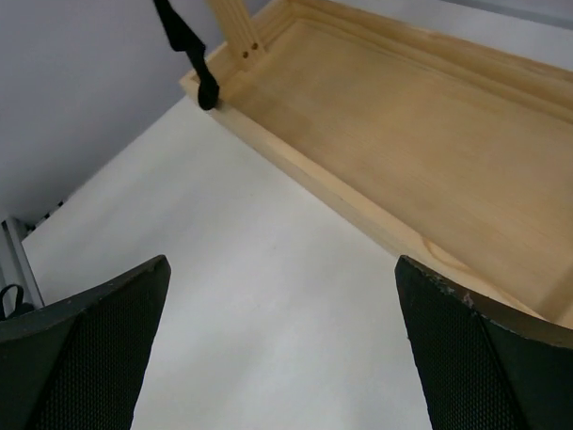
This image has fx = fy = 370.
Checking the spot at (196, 82) against the spot at (151, 282), the farther from the camera turns out to be the spot at (196, 82).
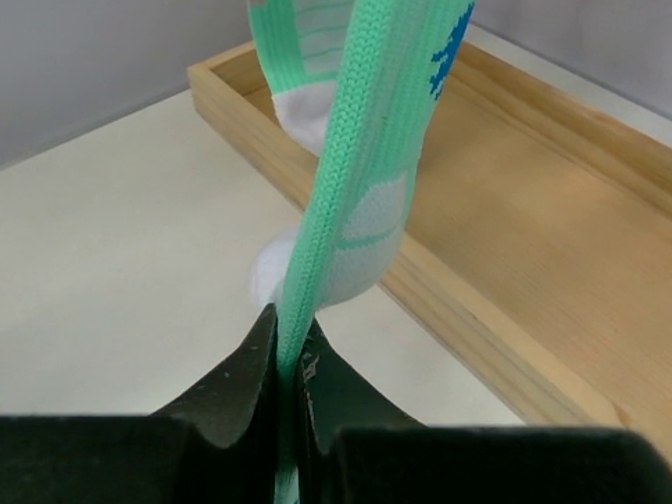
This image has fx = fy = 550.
Checking the spot at (34, 195) against the spot at (75, 125), the farther from the camera turns out to be the spot at (75, 125).
